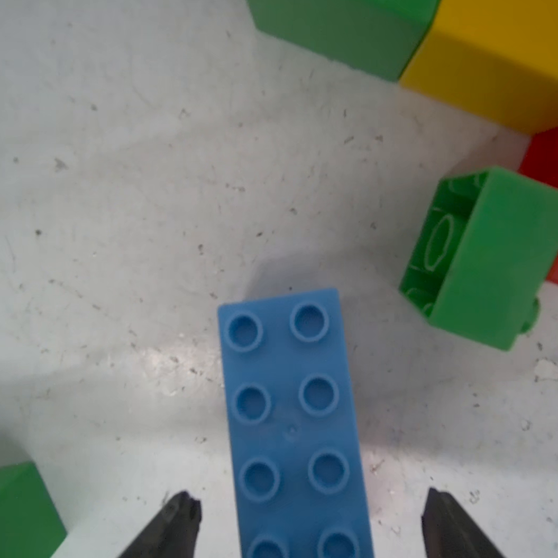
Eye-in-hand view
To push the green cube at (497, 219) off the farther of the photo's left and right edges, which side of it do I poke, right or left? Answer in JSON.
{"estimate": "right"}

If only the left half of the picture were blacked out, would the green cube at (497, 219) be mostly blacked out too? Answer in JSON.
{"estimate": "no"}

